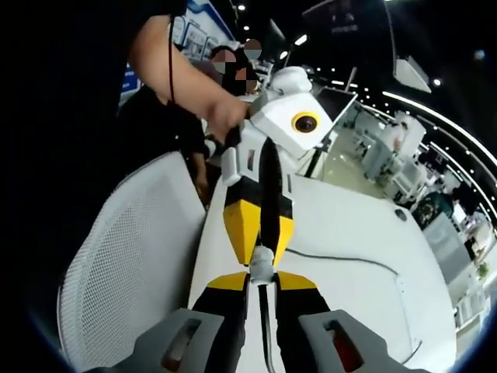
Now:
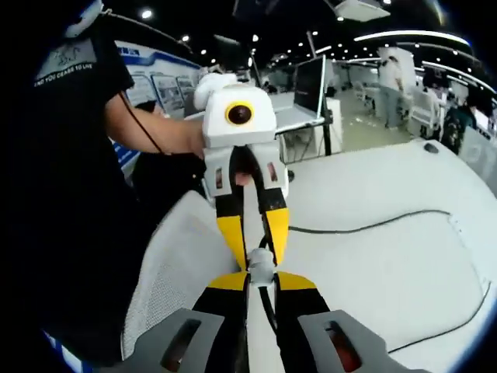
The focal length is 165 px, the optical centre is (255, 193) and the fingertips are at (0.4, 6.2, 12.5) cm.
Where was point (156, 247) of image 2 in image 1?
[122, 196]
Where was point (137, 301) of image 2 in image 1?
[85, 251]
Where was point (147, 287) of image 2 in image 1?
[98, 237]
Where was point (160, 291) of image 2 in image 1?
[110, 244]
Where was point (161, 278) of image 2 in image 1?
[115, 231]
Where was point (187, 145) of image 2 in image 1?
[207, 109]
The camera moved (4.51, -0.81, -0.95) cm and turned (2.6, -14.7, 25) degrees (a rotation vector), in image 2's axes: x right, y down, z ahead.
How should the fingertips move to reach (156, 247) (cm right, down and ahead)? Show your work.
In image 1: (122, 196)
Lens distortion: too large to triangulate
Estimated depth ≈ 22.9 cm
Right of the camera ≈ -16.6 cm
Down from the camera ≈ 9.1 cm
Offset = (right, down, depth) − fingertips = (-16.6, 9.1, 22.9) − (0.4, 6.2, 12.5) = (-17.0, 2.9, 10.4) cm
Would the fingertips close on that exact spot? no
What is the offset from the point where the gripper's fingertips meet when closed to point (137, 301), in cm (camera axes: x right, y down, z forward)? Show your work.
In image 1: (85, 251)
Lens distortion: noticeable, but triangulation still works here
Without the rotation = (85, 251) rotated by (-2.6, 14.7, -25) degrees = (185, 297)
Disparity in x = 185 − 137 = 48 px
Pixels from centre = 185 − 255 = -70 px
Depth = (focal length × move right − pixels from centre × move ahead) ÷ disparity = (165 × 4.51 − (-70) × (-0.95)) ÷ 48 = (744.15 − 66.5) ÷ 48 = 677.65 ÷ 48 = 14.1 cm
Right of the camera ≈ -15.7 cm
Down from the camera ≈ 14.4 cm
Offset = (right, down, depth) − fingertips = (-15.7, 14.4, 14.1) − (0.4, 6.2, 12.5) = (-16.1, 8.2, 1.6) cm
Would the fingertips close on that exact spot? no
